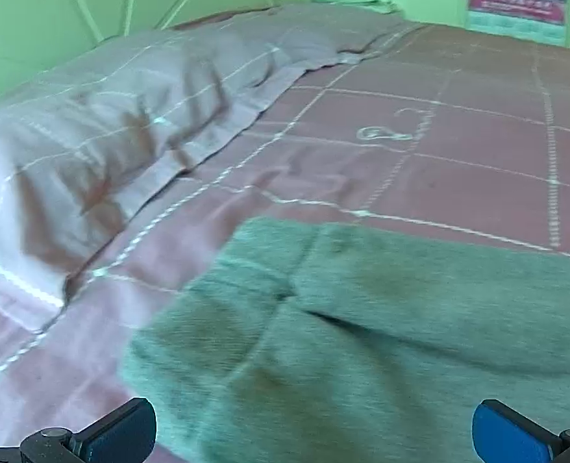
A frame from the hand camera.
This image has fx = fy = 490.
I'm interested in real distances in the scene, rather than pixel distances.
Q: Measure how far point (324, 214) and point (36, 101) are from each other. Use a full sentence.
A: The distance of point (324, 214) from point (36, 101) is about 0.351m.
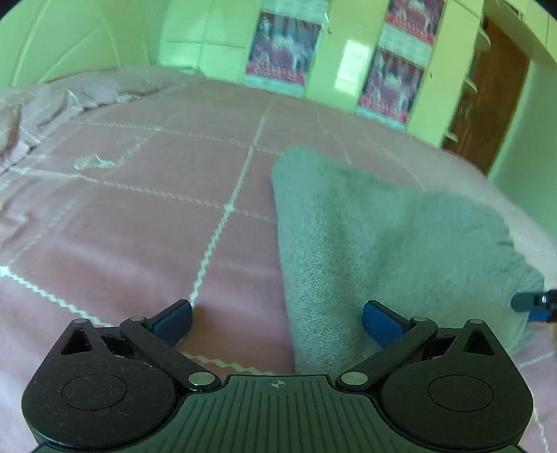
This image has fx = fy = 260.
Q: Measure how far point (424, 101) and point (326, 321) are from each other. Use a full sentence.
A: The distance of point (424, 101) from point (326, 321) is about 1.940m.
